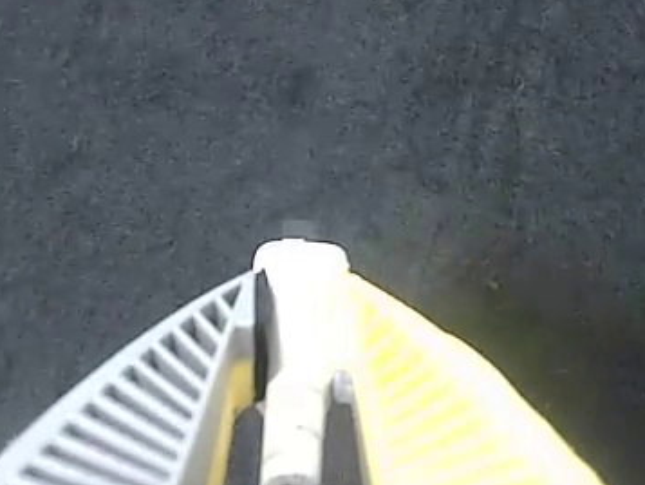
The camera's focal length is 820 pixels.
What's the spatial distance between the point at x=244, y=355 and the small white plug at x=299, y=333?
1.4 cm
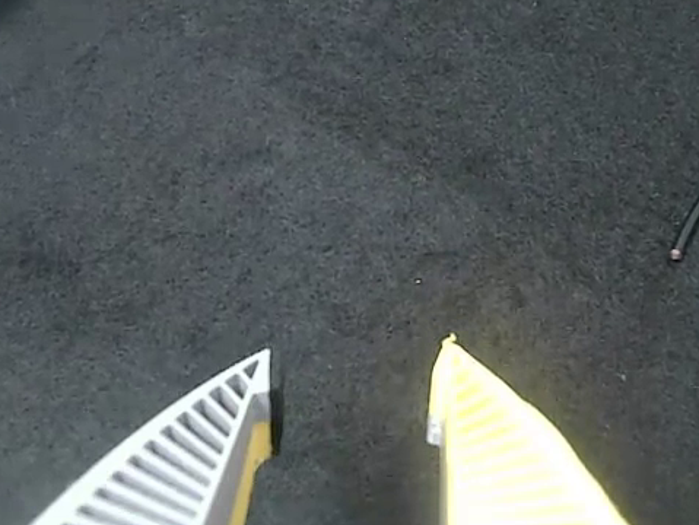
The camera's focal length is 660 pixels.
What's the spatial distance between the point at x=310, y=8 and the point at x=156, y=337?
13.1 cm
